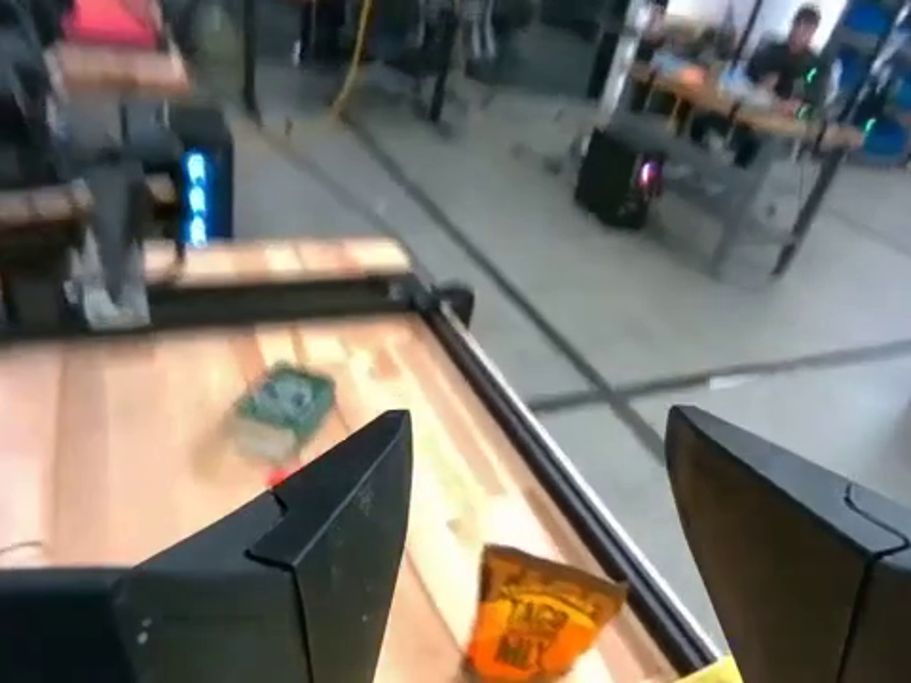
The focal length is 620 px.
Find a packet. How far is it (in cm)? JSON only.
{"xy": [545, 609], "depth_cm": 33.3}
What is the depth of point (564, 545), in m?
0.484
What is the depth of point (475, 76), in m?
5.286
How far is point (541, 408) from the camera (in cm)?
204.9
